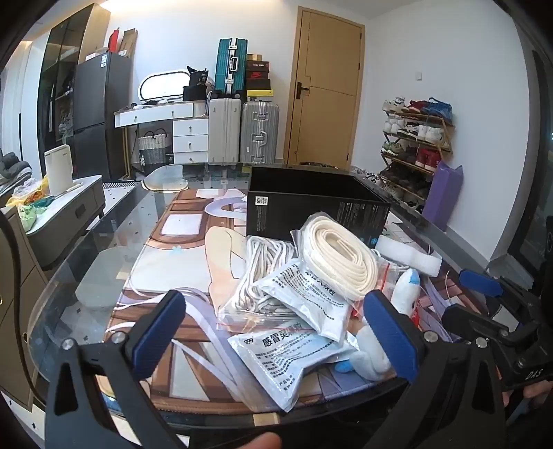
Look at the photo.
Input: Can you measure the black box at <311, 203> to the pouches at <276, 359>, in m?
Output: roughly 0.16 metres
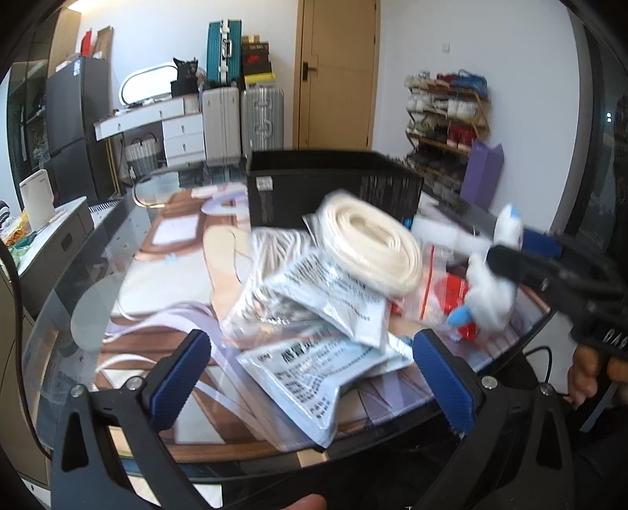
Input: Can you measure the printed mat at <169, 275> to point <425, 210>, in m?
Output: roughly 0.35 metres
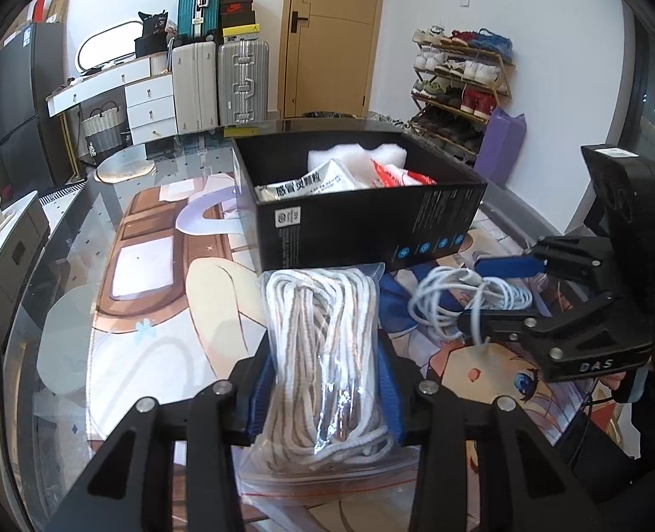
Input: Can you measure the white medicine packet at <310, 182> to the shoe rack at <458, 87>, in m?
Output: roughly 1.78 metres
